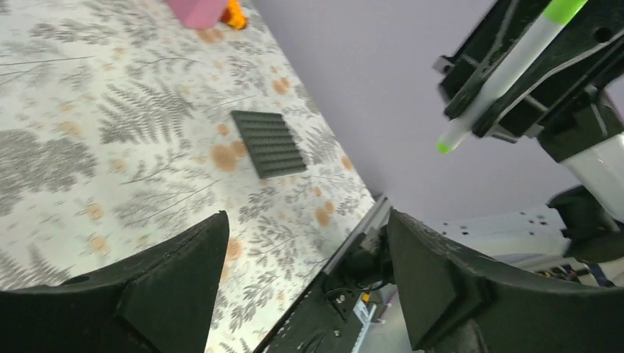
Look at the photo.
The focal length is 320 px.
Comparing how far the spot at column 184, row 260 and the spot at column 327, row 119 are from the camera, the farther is the spot at column 327, row 119.
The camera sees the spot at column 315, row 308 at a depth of 0.476 m.
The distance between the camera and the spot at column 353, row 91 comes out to 0.796 m.
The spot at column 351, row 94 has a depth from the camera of 0.801 m.
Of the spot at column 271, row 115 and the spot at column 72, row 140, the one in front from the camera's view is the spot at column 72, row 140.
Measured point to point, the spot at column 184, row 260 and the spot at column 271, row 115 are 0.539 m apart.
